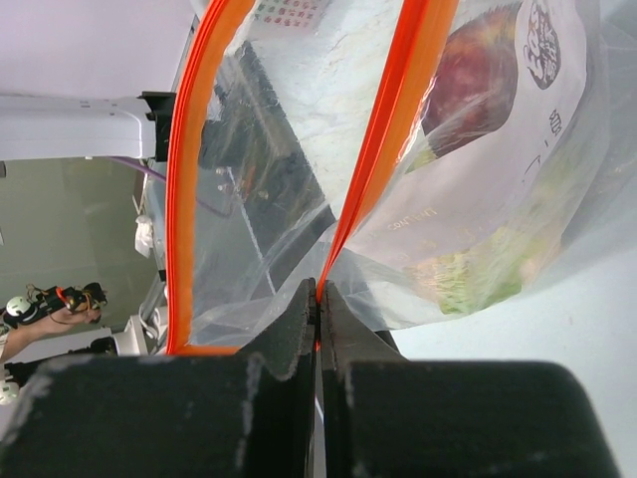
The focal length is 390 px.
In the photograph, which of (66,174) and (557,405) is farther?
(66,174)

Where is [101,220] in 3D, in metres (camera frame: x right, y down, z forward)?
(-1.225, -0.116, 2.130)

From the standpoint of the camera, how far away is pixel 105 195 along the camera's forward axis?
206.9cm

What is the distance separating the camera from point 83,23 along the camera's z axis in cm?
62.1

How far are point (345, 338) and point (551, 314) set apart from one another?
24.0cm

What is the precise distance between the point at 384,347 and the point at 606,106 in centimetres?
24.4

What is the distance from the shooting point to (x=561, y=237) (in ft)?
0.857

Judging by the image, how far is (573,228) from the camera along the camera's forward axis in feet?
0.838

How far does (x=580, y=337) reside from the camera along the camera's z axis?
0.257 meters

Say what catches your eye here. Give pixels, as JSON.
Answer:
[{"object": "zip-top bag", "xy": [468, 229]}]

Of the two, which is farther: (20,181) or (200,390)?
(20,181)

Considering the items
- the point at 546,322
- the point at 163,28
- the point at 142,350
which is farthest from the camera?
the point at 142,350

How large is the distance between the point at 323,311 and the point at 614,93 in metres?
0.242

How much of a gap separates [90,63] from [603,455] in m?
0.850

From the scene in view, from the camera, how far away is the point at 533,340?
28.1 centimetres

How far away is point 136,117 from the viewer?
437 millimetres

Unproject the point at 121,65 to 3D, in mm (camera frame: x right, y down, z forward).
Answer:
(-370, -324, 708)

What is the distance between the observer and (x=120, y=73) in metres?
0.720
